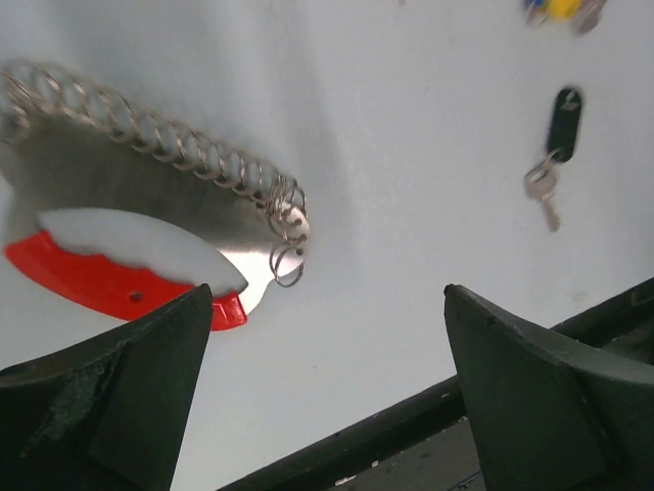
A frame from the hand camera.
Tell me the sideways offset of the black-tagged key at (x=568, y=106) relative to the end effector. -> 15.8 cm to the right.
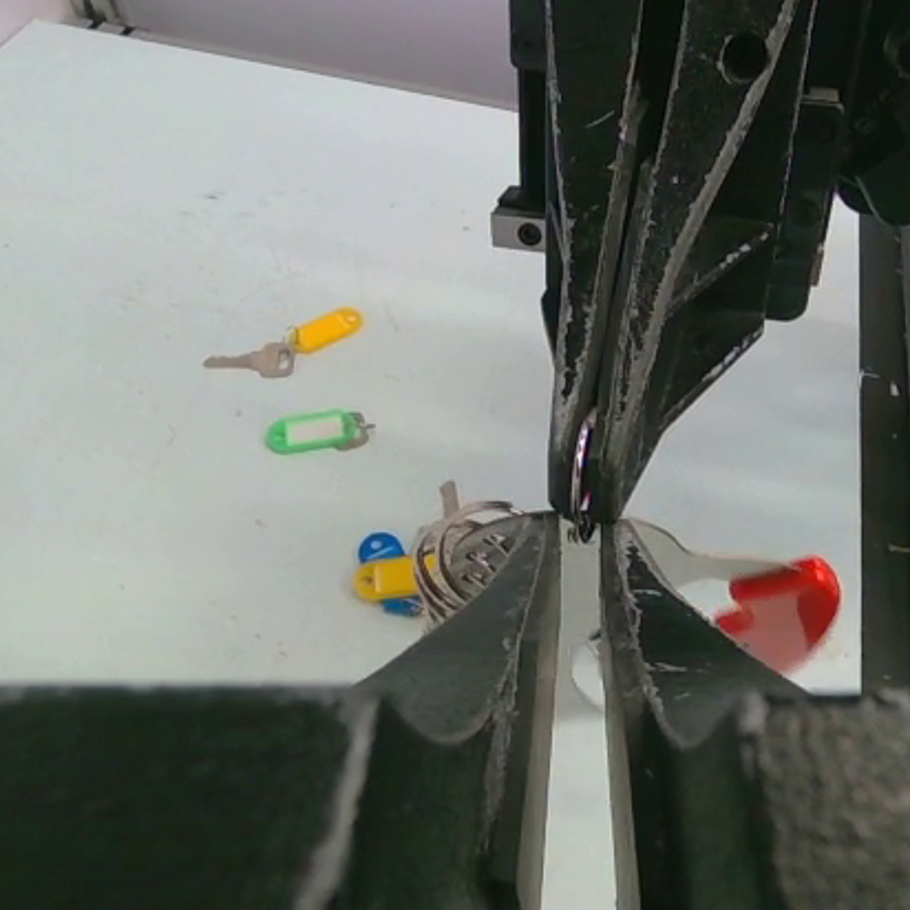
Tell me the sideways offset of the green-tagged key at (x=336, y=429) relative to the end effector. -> 13.9 cm to the left.
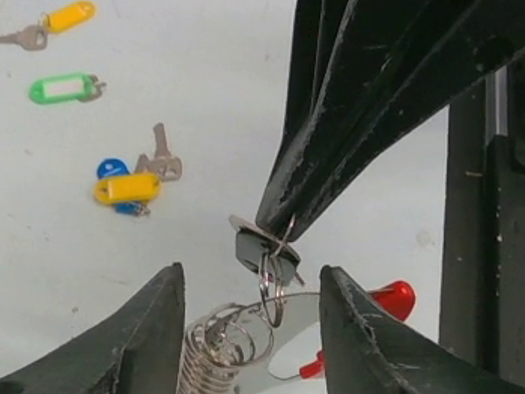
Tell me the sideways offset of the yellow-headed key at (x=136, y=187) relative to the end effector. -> 8.6 cm to the left.
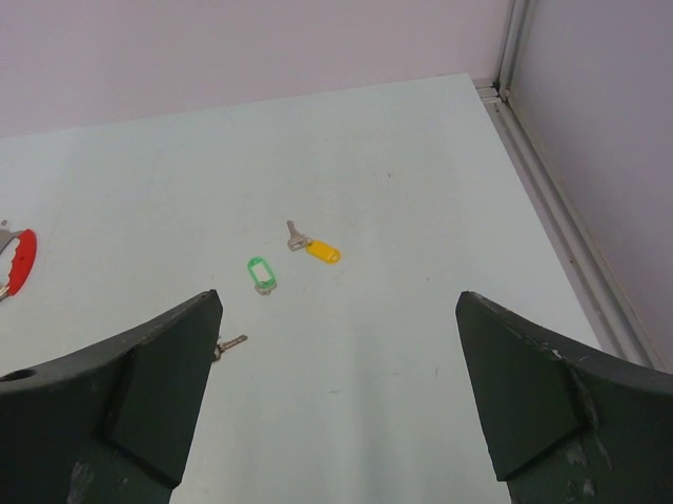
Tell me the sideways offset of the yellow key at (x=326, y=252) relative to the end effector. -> 1.7 cm to the left.
